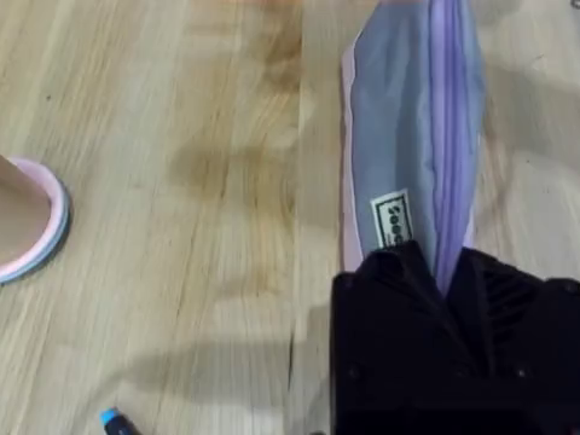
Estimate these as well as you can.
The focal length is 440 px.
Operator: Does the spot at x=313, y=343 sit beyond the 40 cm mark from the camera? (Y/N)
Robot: N
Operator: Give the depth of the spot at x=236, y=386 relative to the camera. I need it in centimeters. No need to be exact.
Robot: Somewhere near 24 cm.
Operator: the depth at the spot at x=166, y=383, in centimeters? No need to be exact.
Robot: Estimated at 24 cm.
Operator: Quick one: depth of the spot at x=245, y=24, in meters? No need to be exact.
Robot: About 0.35 m.
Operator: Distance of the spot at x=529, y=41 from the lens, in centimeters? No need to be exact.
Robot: Close to 33 cm.
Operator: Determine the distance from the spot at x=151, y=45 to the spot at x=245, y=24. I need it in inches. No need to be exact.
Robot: 3 in
